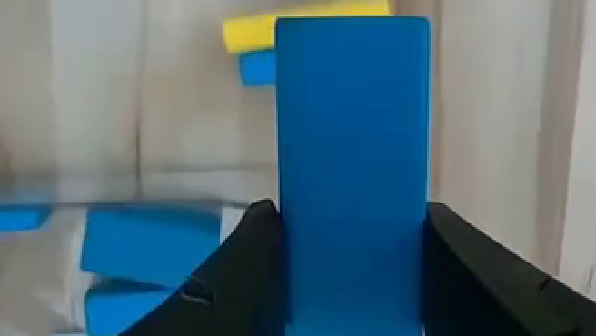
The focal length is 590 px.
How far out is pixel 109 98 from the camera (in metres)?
0.289

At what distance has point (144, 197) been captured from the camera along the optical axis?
301 mm

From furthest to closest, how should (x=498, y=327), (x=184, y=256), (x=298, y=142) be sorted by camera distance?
(x=184, y=256) > (x=298, y=142) > (x=498, y=327)

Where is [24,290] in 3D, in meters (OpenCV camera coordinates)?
(-0.140, 0.062, 0.306)

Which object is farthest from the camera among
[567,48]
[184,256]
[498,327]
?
[567,48]

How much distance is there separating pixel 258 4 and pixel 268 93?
0.143 ft

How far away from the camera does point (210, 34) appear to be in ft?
0.936

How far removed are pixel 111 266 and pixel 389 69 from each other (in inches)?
8.58

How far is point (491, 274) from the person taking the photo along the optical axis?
0.076 m

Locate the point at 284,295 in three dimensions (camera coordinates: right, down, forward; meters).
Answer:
(-0.002, 0.020, 0.094)

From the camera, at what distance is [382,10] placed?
0.264 meters

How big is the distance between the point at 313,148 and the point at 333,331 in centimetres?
3.0

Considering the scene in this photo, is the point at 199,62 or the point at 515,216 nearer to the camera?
the point at 199,62

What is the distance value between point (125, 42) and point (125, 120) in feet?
0.125

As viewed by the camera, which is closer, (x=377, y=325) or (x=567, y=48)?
(x=377, y=325)

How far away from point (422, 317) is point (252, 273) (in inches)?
1.34

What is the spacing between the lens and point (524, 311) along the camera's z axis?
0.222 feet

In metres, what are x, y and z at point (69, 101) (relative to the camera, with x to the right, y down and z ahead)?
(-0.111, -0.033, 0.288)

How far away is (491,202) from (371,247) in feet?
0.783

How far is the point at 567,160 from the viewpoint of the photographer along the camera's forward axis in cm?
31.2

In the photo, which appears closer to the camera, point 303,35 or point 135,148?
point 303,35

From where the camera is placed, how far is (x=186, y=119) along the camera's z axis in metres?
0.294

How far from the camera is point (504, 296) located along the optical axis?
0.071 m
